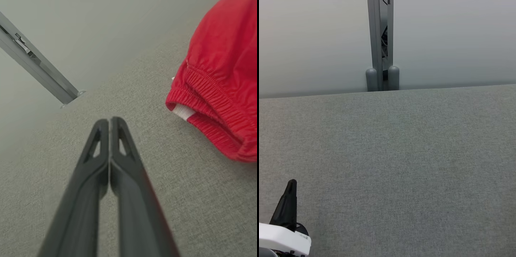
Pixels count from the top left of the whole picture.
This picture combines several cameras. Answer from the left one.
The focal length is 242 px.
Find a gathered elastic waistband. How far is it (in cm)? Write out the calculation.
Position in the image: (215, 104)
Opposite edges: (207, 137), (237, 103)
Size in pixels = sqrt((237 - 207)^2 + (137 - 103)^2) = 45 px
Physical size ≈ 3.8 cm
Depth = focal length * physical size / size in pixels = 242 * 3.8 / 45 = 20.4 cm
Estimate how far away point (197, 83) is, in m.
0.212
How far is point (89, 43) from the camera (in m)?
0.720
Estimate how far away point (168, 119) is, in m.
0.275
